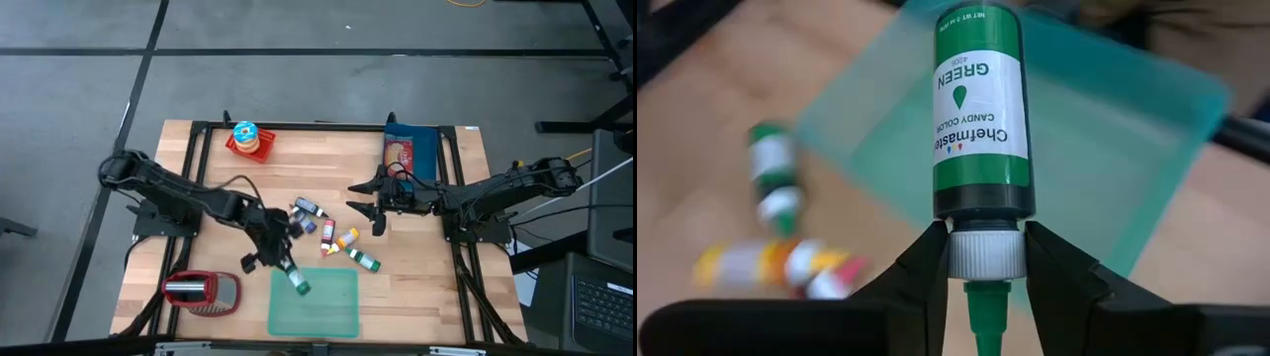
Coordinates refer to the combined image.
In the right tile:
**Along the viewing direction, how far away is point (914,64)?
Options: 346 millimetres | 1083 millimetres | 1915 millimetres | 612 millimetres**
346 millimetres

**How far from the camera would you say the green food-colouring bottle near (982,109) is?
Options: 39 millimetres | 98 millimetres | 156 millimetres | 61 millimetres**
98 millimetres

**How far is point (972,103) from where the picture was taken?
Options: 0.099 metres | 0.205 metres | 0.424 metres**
0.099 metres

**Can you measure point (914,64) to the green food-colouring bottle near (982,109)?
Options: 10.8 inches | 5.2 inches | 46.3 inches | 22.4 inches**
10.8 inches

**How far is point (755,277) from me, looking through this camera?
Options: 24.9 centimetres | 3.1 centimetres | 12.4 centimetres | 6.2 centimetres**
24.9 centimetres

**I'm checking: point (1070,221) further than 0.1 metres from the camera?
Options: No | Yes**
Yes

